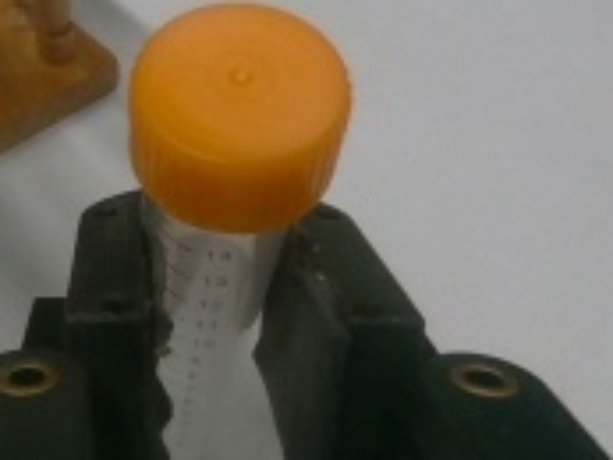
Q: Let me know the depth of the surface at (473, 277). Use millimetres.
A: ~272 mm
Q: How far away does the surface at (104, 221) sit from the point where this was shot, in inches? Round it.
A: ~4 in
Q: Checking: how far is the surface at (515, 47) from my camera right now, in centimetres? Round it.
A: ~35 cm
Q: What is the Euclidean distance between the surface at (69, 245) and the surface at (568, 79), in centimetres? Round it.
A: ~22 cm
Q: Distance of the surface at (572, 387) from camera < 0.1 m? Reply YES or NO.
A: NO
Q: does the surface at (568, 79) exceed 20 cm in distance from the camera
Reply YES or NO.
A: YES
